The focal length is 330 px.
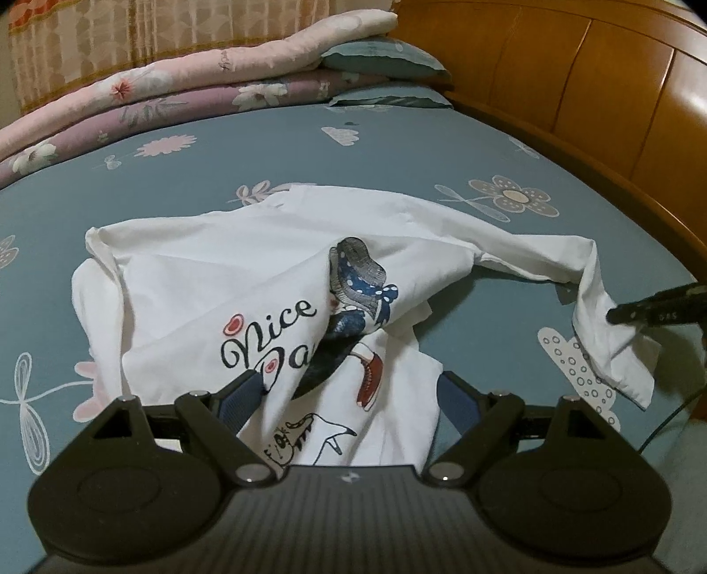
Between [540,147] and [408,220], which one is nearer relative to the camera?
[408,220]

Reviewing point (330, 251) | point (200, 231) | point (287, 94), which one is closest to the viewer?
point (330, 251)

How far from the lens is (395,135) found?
0.674 meters

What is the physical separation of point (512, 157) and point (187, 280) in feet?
2.396

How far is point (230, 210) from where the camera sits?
0.403 meters

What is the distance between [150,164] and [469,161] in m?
0.639

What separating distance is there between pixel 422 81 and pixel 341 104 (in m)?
0.345

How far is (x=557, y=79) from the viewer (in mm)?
599

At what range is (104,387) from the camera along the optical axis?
0.208 meters

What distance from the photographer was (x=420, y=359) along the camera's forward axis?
0.832ft

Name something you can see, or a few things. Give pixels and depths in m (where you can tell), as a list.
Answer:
- blue bed (397,159): 0.561 m
- white shirt (248,282)

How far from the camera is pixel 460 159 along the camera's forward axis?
0.608 meters

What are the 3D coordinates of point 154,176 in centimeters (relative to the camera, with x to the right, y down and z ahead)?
(-35.1, -21.7, 49.0)

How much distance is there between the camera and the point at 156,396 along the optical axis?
0.577 ft

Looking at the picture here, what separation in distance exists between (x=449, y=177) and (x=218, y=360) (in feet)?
1.623

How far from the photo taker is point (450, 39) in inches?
35.47

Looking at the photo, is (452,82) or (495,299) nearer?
(495,299)

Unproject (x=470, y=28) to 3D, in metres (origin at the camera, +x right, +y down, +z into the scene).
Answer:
(0.416, -0.934, 0.808)
